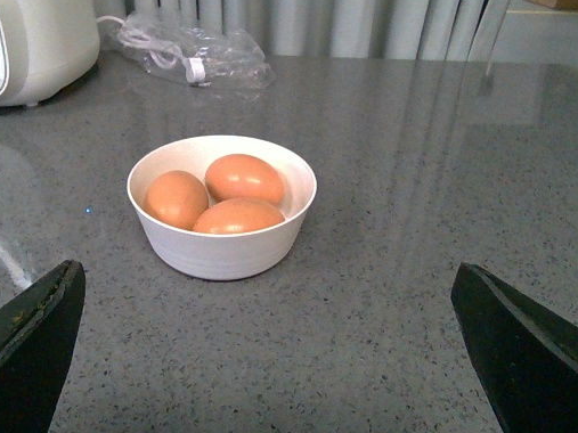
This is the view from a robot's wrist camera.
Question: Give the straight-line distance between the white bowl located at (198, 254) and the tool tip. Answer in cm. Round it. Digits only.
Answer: 16

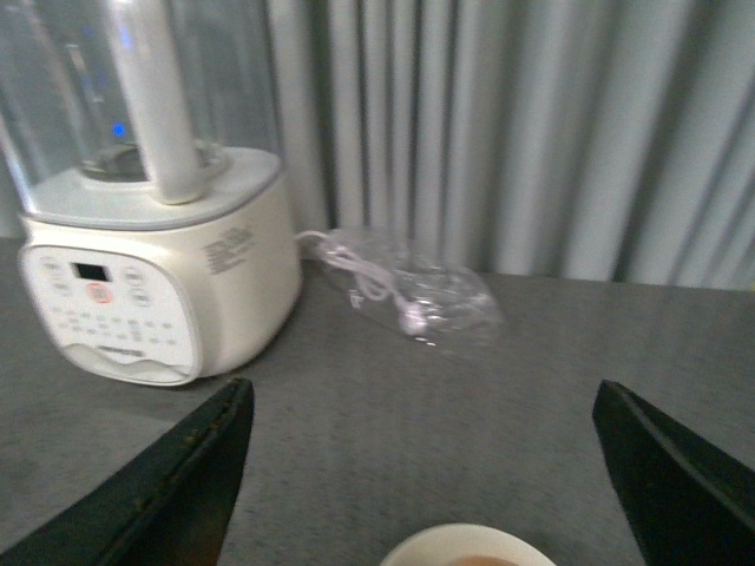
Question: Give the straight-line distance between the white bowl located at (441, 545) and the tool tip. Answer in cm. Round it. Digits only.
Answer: 21

